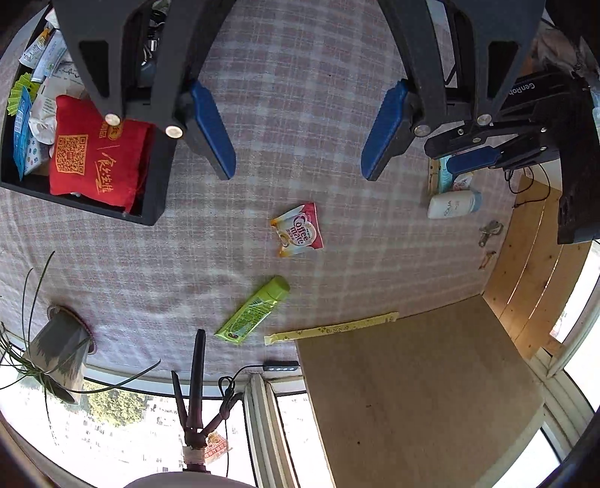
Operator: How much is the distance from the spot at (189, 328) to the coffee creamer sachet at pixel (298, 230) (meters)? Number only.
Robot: 0.228
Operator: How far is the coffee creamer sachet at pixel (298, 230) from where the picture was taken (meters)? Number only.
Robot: 0.284
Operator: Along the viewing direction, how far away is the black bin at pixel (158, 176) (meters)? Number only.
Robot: 0.180
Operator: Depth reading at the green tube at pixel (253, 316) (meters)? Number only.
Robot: 0.315
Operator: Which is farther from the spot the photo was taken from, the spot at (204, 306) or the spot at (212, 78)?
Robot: spot at (204, 306)
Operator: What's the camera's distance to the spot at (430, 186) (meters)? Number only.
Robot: 0.307
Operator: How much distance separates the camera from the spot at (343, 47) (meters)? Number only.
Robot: 0.203
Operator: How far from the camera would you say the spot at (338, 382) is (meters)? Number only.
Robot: 0.302
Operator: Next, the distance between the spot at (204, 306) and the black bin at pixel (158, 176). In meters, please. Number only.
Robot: 0.198
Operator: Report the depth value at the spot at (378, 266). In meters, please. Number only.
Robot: 0.347
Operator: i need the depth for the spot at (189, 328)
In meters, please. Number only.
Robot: 0.311
